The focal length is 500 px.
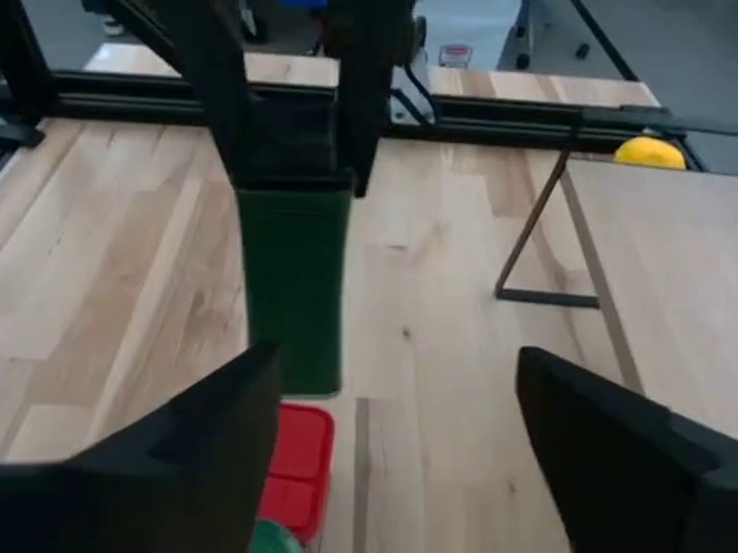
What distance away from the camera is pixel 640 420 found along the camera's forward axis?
0.237 feet

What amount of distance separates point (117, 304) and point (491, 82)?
54.8 centimetres

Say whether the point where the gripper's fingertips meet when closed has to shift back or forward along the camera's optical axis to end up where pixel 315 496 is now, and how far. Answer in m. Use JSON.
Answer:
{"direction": "forward", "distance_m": 0.122}

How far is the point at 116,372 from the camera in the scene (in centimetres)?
35.2

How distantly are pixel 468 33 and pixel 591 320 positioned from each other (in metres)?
1.357

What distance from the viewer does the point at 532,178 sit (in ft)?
1.789

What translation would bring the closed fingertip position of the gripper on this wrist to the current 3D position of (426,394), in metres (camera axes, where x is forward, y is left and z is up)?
(0.253, -0.034, -0.066)

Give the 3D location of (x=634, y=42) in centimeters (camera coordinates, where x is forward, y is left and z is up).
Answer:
(269.3, -142.2, 125.8)

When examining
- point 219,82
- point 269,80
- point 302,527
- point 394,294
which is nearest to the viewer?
point 219,82

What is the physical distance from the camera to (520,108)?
0.603 metres

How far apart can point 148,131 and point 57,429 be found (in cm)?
34.9

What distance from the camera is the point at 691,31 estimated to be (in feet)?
9.319

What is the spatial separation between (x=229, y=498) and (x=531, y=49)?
8.899ft

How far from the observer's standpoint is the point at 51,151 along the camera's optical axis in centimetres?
51.2

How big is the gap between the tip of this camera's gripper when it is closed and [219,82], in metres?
0.091

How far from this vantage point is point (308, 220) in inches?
5.18

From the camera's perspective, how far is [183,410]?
0.230 feet

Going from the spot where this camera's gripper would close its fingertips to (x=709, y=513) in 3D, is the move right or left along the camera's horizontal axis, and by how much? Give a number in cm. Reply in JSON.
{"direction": "right", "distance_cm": 3.2}

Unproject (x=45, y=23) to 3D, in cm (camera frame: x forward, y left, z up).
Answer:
(226.9, 151.4, 118.2)

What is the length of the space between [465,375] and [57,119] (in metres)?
0.525

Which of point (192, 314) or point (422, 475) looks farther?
point (192, 314)

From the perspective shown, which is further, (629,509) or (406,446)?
(406,446)

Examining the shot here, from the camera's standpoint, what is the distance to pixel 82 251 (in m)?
0.425

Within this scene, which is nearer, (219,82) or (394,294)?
(219,82)

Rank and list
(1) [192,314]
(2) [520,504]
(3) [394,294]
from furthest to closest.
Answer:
1. (3) [394,294]
2. (1) [192,314]
3. (2) [520,504]

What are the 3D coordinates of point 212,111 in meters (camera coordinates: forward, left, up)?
(0.137, 0.043, 0.046)

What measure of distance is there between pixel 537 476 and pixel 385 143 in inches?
15.04
